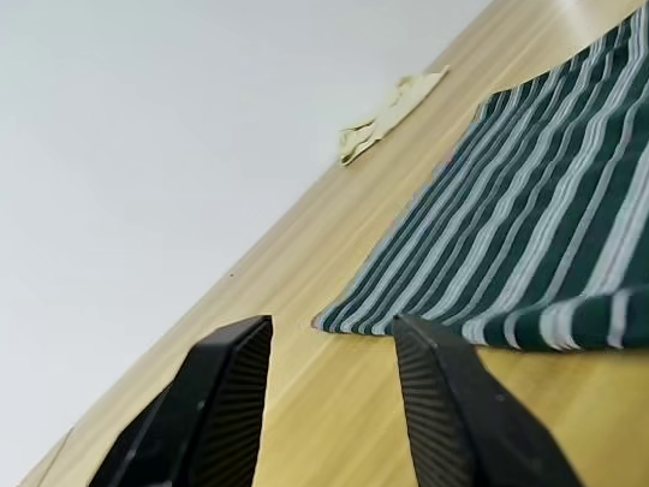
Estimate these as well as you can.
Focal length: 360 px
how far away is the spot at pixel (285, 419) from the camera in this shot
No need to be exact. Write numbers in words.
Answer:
twenty-two centimetres
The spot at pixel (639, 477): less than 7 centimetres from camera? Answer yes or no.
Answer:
no
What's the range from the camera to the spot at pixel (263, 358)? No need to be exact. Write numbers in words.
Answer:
nine centimetres
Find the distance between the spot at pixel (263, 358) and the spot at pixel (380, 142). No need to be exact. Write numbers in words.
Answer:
fifty-six centimetres
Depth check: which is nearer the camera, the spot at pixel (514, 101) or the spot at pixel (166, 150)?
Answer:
the spot at pixel (514, 101)
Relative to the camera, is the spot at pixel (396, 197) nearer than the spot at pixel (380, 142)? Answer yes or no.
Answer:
yes
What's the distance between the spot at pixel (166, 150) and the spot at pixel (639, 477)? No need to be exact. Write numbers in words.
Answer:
sixty-seven centimetres
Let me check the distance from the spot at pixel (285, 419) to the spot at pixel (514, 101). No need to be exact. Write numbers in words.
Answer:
thirty-three centimetres
